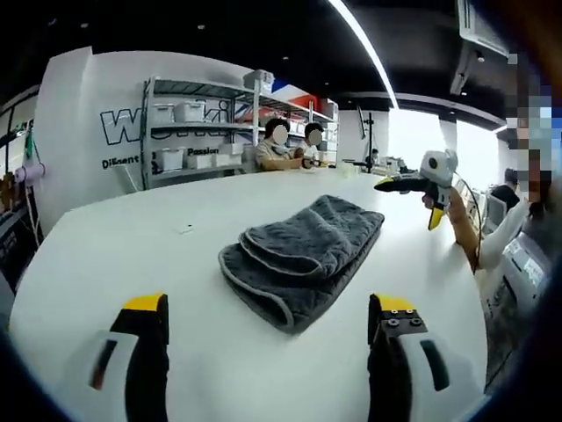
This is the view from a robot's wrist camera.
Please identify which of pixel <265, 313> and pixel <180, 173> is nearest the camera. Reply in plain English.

Pixel <265, 313> is nearer.

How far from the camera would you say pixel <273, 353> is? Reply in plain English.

Pixel <273, 353> sits about 13.5 centimetres away.

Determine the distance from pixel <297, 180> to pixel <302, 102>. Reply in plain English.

Somewhere around 395.1 centimetres.

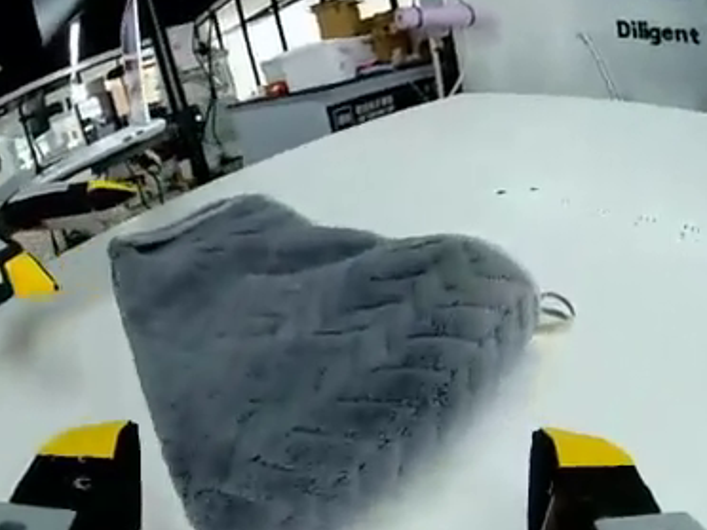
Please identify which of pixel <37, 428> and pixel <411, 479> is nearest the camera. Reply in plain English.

Pixel <411, 479> is nearer.

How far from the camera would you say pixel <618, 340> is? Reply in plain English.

Pixel <618, 340> sits about 17.5 centimetres away.

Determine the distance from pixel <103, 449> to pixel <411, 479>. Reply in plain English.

Somewhere around 11.0 centimetres.

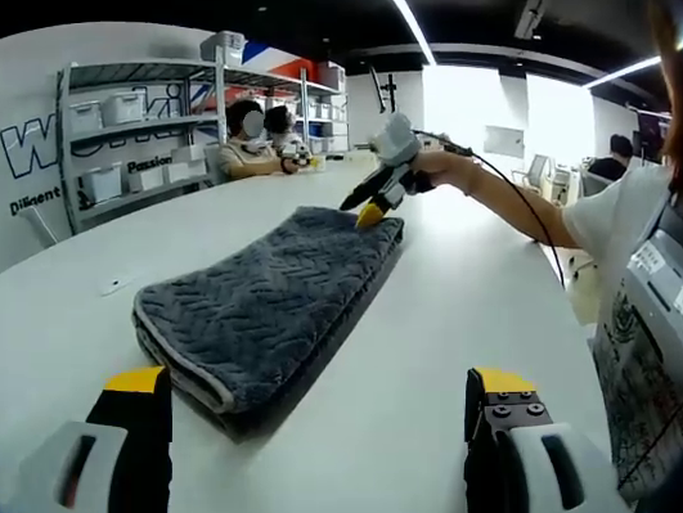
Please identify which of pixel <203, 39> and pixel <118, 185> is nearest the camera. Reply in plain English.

Pixel <118, 185> is nearer.

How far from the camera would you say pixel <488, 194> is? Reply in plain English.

Pixel <488, 194> sits about 40.1 centimetres away.

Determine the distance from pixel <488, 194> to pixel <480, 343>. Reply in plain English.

Somewhere around 28.8 centimetres.

